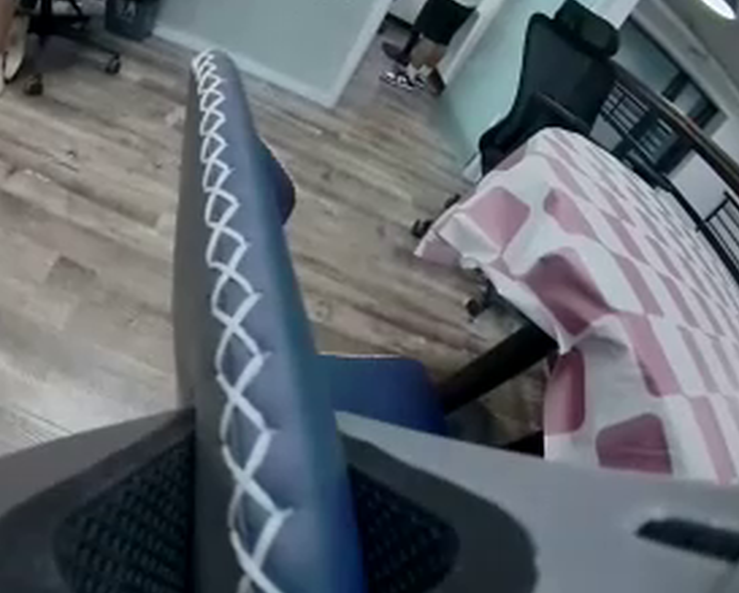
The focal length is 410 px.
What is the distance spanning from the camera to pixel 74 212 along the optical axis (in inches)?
35.58

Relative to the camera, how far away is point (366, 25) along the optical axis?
1.74 meters

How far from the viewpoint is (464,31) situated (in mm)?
3124

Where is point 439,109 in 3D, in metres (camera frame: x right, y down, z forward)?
(0.580, -1.369, 2.945)

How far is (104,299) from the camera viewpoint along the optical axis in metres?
0.85

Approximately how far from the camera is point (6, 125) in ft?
2.92

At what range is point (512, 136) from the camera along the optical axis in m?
1.50

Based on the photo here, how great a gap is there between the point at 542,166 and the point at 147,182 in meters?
1.09

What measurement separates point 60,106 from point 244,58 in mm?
1053

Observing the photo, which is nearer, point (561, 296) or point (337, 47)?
point (561, 296)

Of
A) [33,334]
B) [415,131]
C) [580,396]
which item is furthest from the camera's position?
[415,131]

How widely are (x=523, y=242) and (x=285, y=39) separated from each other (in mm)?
1836

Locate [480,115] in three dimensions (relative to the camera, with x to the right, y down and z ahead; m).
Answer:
(0.732, -1.089, 2.447)

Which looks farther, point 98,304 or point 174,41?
point 174,41

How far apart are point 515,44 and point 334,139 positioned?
136.9cm

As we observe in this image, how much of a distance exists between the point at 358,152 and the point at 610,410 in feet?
5.69

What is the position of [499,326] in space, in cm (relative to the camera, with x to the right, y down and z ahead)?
(50.5, 12.1, 165.7)

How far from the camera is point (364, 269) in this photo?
1.42 meters

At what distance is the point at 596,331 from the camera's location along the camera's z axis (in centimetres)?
39.5

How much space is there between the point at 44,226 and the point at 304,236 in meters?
0.81

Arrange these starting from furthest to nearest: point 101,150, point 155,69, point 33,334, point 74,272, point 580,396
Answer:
point 155,69, point 101,150, point 74,272, point 33,334, point 580,396

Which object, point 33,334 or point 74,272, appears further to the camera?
point 74,272

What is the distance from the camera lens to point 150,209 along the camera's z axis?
1.06m
